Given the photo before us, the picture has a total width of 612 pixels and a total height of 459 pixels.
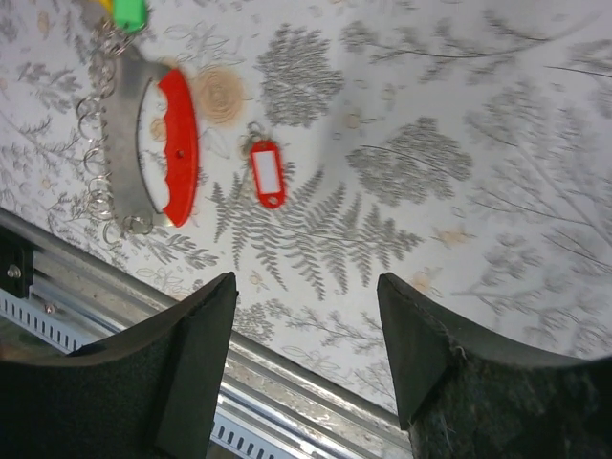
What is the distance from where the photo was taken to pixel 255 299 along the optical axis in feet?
1.004

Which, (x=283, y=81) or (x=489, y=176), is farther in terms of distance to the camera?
(x=283, y=81)

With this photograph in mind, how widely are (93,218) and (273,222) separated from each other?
18.0 cm

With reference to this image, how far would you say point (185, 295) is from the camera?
329 mm

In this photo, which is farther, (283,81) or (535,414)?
(283,81)

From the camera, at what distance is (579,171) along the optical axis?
20.7 centimetres

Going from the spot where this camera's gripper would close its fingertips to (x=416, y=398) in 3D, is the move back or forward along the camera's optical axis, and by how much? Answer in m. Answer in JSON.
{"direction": "back", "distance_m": 0.049}

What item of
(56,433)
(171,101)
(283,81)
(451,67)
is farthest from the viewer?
(171,101)

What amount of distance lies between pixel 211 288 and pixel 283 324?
0.191 metres

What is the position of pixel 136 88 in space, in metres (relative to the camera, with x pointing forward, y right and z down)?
(0.281, -0.131, -0.110)

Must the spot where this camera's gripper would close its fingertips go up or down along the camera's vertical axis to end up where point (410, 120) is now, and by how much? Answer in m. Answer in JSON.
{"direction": "up", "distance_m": 0.088}

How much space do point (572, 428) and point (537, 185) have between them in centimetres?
20.4

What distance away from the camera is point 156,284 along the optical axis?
13.27 inches

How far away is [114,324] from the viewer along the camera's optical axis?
37.2cm

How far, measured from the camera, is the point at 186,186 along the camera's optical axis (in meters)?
0.288

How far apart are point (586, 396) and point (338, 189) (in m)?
0.218

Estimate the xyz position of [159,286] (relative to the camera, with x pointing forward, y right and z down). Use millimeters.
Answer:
(337, -135, 47)

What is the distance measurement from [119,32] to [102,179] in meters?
0.116

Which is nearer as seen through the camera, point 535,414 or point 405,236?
point 535,414

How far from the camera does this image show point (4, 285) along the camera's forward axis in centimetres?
39.4

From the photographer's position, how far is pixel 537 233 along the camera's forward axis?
0.733 feet

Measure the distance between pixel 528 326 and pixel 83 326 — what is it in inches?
15.99

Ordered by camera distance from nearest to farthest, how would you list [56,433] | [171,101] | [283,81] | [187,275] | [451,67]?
[56,433], [451,67], [283,81], [171,101], [187,275]

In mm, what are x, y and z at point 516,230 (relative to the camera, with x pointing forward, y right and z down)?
(227, 127, -2)

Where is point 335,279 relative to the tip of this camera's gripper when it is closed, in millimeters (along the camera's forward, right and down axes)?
(128, 20, 15)

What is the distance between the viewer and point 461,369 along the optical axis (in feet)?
0.232

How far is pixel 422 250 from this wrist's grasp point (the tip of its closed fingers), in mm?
126
